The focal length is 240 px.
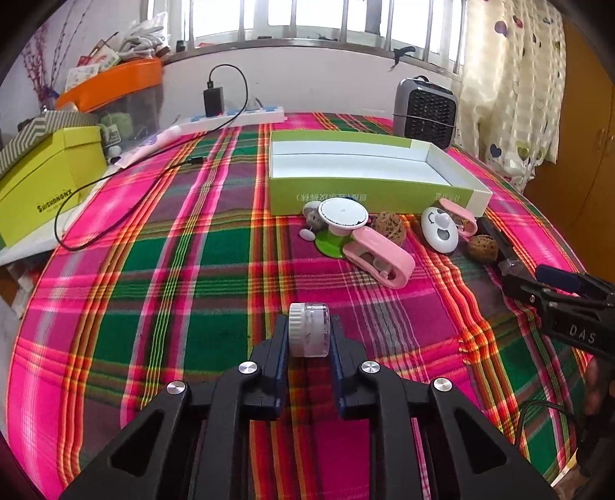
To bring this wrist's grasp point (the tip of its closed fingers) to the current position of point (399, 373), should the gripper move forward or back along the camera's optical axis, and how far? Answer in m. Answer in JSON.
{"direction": "back", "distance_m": 0.021}

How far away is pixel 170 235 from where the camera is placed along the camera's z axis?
0.587 feet

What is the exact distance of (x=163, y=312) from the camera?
0.129 metres

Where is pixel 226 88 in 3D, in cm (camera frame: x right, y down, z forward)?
(-21.9, -46.9, 49.1)

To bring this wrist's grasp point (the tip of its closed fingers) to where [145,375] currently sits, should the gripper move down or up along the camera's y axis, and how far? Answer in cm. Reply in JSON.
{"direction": "down", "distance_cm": 3.0}

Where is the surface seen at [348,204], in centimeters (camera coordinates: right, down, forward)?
(2.8, -3.9, 16.0)

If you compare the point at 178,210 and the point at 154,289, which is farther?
the point at 178,210

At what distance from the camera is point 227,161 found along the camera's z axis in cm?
28.1

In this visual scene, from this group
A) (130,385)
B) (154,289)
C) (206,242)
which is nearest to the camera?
(130,385)

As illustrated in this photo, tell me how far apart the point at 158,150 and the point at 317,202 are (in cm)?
36.9

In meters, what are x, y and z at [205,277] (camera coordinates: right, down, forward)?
(-0.069, 0.011, 0.151)

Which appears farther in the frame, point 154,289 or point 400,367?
point 154,289

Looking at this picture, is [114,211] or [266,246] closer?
[266,246]

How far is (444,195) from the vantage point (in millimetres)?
195

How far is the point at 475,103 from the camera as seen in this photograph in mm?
498

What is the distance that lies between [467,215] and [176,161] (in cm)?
38.1

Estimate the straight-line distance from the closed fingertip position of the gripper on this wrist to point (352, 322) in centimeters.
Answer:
2.6

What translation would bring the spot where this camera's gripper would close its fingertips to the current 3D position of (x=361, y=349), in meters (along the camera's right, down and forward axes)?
(0.022, 0.001, -0.042)

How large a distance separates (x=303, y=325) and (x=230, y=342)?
0.048m

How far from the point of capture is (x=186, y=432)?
0.163 feet

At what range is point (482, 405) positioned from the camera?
8.9cm

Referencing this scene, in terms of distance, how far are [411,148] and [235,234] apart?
284mm

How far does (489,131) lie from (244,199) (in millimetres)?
859

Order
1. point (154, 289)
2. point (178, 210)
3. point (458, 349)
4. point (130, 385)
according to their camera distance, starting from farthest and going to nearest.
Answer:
point (178, 210)
point (154, 289)
point (458, 349)
point (130, 385)

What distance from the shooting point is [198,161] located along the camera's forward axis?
27.4 cm

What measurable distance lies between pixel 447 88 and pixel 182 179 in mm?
832

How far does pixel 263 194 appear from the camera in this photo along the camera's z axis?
22.2 centimetres
